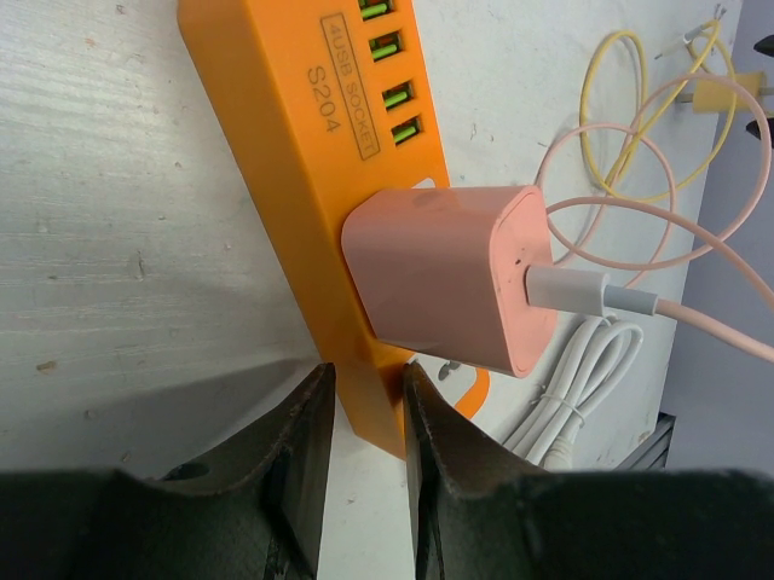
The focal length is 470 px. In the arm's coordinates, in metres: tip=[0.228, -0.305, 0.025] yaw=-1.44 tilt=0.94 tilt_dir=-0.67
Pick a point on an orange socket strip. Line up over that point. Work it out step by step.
Orange socket strip: at (305, 79)
Where the gripper would land: (368, 371)
Offset right in the picture ≈ -0.027 m
Offset up in the picture ≈ 0.081 m
Picture right, in the arm's axes = (cos(yaw), sin(yaw)) = (cos(-1.44), sin(-1.44)) = (0.130, -0.991)
Picture up, in the arm's axes = (-sin(yaw), cos(yaw)) = (0.991, 0.130)
Move = offset right × picture right + offset up × picture up = -0.027 × (0.130, -0.991) + 0.081 × (0.991, 0.130) = (0.077, 0.037) m
Goal = tip + move = (0.228, -0.305) + (0.077, 0.037) = (0.305, -0.268) m
Distance to move = √(0.077² + 0.037²) = 0.085 m
Lined up before moving (within 0.02 m)? 0.085 ≥ 0.02, so no
